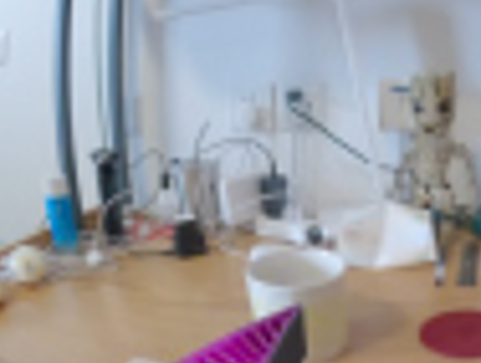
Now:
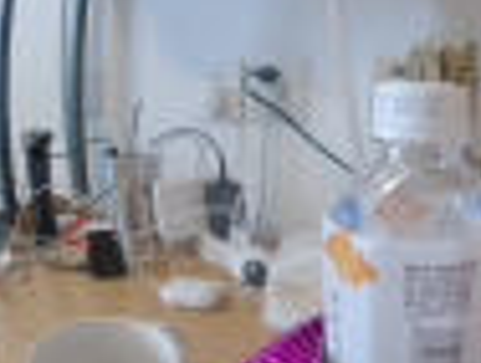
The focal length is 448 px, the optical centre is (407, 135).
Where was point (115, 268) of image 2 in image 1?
[198, 249]
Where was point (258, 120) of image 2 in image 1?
[288, 129]
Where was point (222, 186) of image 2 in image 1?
[273, 179]
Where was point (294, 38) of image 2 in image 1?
[313, 67]
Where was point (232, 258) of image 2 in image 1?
[291, 229]
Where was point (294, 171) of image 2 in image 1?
[318, 165]
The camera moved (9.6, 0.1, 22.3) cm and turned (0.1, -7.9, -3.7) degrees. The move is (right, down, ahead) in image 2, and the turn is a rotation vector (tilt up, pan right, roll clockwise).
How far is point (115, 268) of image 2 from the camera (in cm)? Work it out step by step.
Match in image 1: (198, 249)
Lens distortion: too large to triangulate
Estimated depth ≈ 40.0 cm
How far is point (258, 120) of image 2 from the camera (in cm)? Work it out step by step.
Match in image 1: (288, 129)
Lens distortion: too large to triangulate
Estimated depth ≈ 56.4 cm
